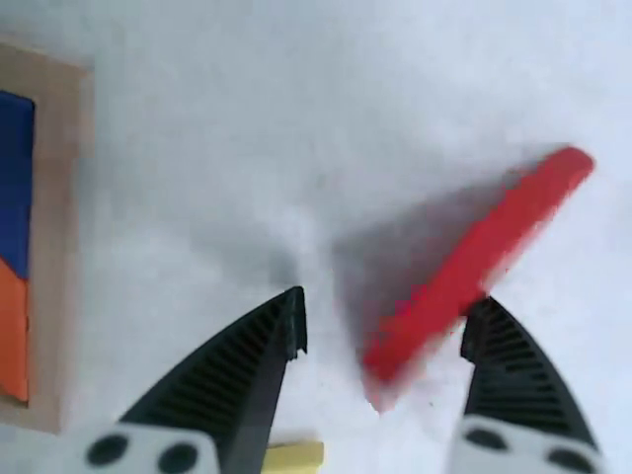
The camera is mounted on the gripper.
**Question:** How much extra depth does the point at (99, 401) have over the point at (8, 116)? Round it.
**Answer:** About 5 cm.

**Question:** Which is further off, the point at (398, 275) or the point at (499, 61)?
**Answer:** The point at (398, 275).

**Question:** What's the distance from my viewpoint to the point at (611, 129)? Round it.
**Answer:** About 9 cm.

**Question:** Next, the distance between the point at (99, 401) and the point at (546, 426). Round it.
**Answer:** About 13 cm.

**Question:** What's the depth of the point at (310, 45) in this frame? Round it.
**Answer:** About 9 cm.

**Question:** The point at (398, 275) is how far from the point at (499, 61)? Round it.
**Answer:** About 5 cm.

